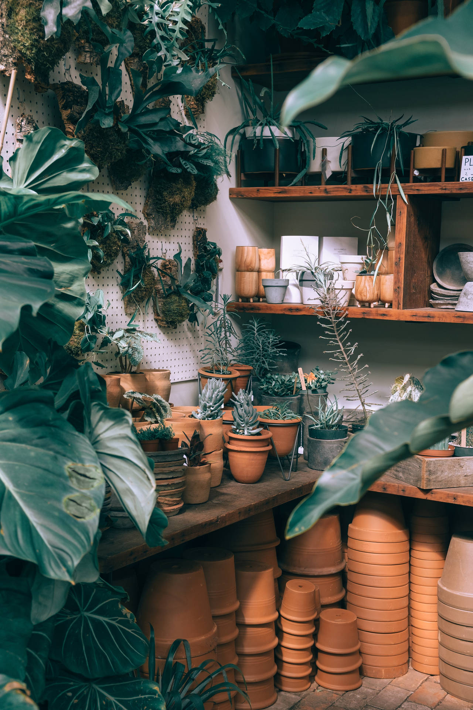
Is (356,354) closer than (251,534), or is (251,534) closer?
(251,534)

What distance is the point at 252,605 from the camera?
226 centimetres

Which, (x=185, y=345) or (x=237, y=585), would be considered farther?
(x=185, y=345)

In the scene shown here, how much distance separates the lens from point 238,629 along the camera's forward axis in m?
2.19

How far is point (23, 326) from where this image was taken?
133 centimetres

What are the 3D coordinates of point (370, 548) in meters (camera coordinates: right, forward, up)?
(0.52, 2.54, -0.75)

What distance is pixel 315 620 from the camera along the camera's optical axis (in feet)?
8.36

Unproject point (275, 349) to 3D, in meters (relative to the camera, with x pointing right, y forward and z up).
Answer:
(0.17, 2.82, 0.02)

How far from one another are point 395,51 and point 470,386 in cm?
25

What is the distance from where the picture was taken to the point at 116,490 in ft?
3.66

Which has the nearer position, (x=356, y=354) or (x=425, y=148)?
(x=425, y=148)

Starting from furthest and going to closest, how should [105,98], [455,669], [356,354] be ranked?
[356,354] → [455,669] → [105,98]

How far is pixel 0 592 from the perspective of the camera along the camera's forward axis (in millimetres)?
1170

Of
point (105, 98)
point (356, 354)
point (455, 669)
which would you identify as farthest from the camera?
point (356, 354)

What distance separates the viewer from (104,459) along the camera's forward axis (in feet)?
3.79

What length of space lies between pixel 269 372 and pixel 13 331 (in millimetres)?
1924

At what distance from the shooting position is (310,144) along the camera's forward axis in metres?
2.81

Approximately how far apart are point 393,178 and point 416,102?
0.50 m

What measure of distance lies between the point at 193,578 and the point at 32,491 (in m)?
1.03

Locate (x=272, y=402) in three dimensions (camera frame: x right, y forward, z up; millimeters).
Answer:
(147, 2660, -192)

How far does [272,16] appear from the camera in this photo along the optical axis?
8.66ft

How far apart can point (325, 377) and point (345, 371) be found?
0.78ft

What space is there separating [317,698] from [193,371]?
51.8 inches
